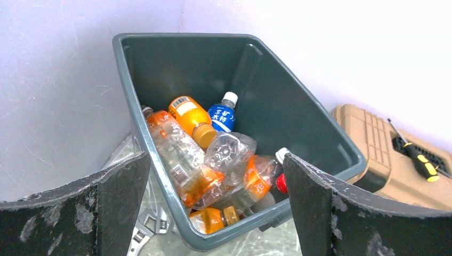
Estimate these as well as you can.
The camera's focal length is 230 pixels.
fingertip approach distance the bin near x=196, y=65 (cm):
28.9
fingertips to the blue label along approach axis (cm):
24.6
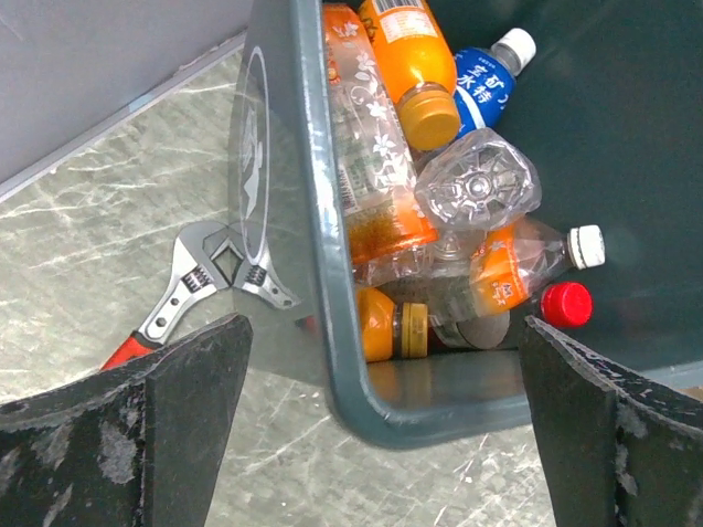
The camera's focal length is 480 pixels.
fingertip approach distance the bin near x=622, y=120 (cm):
22.1
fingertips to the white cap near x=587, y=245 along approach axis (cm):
14.9
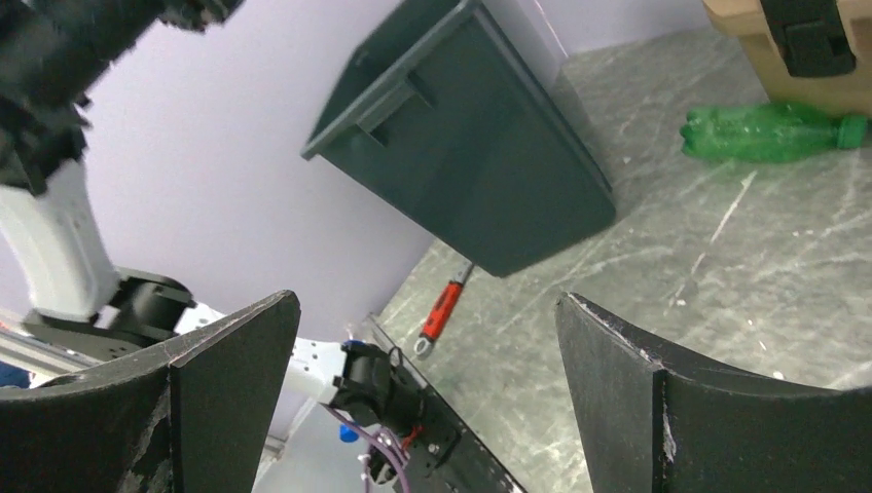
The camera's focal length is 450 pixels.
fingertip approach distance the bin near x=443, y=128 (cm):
32.4
